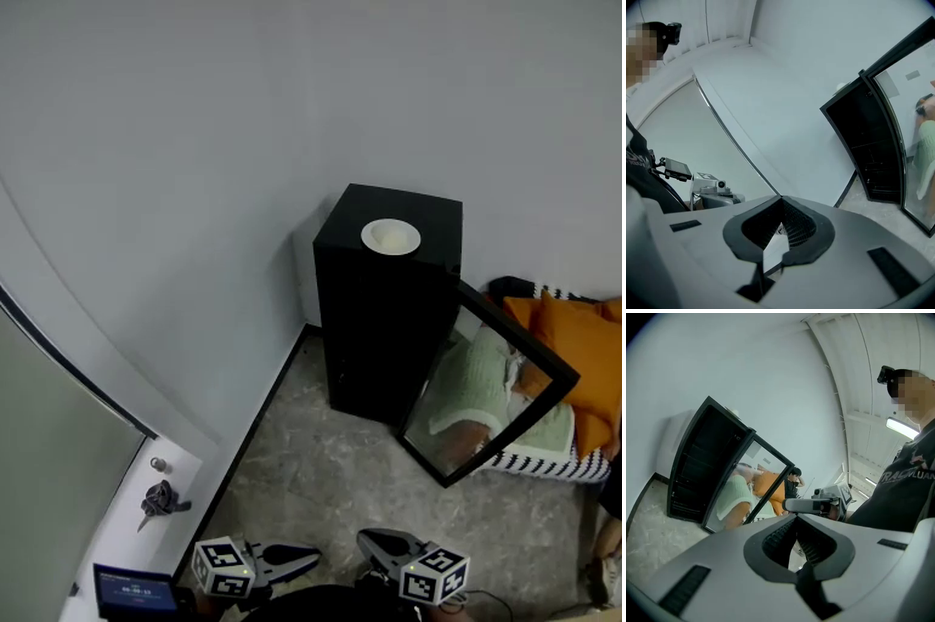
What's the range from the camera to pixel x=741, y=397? 84.2 centimeters
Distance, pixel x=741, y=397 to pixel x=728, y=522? 126.6 centimeters
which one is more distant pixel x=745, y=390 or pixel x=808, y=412 pixel x=808, y=412
